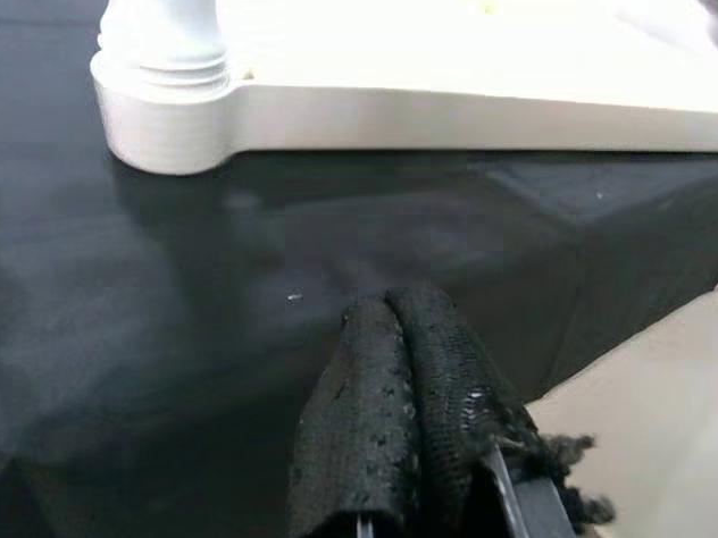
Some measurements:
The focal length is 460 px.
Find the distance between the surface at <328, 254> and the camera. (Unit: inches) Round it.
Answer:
I'd estimate 7 in.
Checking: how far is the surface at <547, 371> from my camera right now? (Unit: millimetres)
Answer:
That's 275 mm.
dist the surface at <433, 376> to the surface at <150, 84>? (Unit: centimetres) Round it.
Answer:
Somewhere around 16 cm.
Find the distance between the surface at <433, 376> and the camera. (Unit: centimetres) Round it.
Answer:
I'd estimate 7 cm.
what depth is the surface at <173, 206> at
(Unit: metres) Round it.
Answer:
The surface at <173, 206> sits about 0.19 m away.
